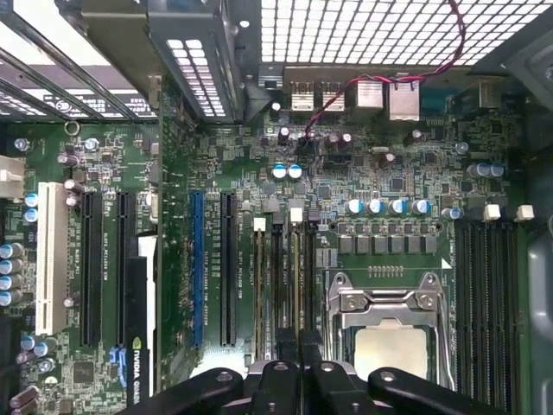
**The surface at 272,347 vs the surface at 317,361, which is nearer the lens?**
surface at 317,361

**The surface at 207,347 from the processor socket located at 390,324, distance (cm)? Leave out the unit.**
11.0

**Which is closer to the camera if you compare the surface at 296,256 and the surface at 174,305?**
surface at 174,305

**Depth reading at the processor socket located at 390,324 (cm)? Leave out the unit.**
20.3

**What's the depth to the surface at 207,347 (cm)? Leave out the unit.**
20.5

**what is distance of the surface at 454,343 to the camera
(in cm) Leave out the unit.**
21.0

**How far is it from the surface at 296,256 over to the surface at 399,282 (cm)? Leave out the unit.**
6.6

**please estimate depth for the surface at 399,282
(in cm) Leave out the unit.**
21.0

